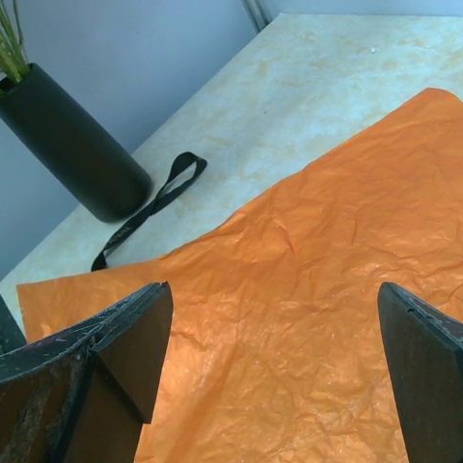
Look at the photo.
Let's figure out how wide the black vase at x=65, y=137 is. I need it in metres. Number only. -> 0.086
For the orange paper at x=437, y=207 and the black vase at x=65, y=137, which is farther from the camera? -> black vase
